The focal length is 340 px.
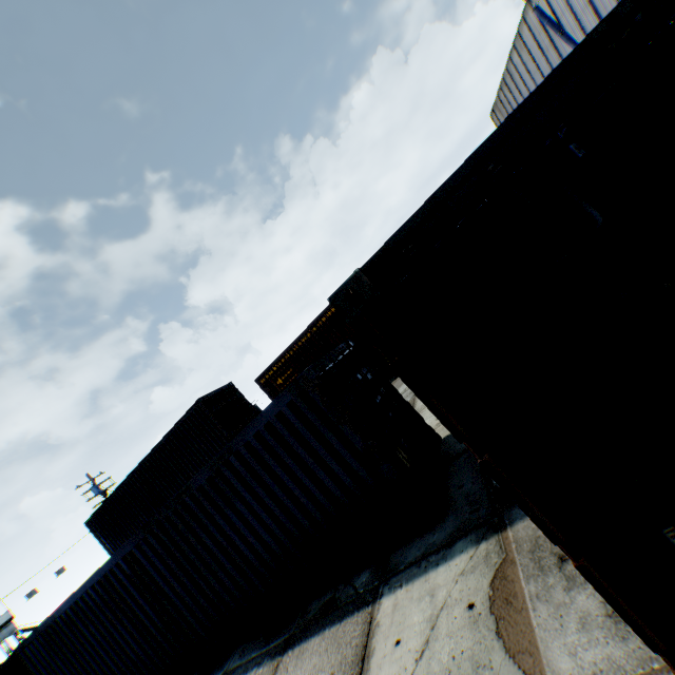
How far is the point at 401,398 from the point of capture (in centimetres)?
748

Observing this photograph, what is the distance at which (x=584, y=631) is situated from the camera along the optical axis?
8.28ft

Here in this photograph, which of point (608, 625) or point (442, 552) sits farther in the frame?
point (442, 552)

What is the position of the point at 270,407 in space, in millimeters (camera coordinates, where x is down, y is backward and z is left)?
(1156, -5562, 1104)

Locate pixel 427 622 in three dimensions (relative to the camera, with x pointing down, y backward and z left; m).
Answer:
(3.10, -3.66, -0.98)

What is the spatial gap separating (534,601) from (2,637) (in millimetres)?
51536

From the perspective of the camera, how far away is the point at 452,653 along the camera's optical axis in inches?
124

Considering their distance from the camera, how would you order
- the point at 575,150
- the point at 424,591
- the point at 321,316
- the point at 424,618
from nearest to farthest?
the point at 575,150 → the point at 424,618 → the point at 424,591 → the point at 321,316

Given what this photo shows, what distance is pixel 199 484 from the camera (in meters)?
6.29

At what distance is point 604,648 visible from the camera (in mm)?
2354

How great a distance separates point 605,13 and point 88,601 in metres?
29.7

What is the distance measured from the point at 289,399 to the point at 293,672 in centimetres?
373

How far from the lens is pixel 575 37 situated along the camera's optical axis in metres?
18.7

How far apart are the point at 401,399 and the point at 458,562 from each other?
368 centimetres

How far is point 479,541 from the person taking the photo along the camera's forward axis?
407 cm

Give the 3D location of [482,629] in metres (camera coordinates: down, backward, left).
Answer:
(2.71, -3.14, -1.35)

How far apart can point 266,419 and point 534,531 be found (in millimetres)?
3922

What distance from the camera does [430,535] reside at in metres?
4.89

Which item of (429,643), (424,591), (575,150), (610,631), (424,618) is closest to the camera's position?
(575,150)

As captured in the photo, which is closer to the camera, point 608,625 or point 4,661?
point 608,625

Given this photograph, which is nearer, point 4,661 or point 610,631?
point 610,631

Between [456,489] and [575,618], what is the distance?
273cm

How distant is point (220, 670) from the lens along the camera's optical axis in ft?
20.8
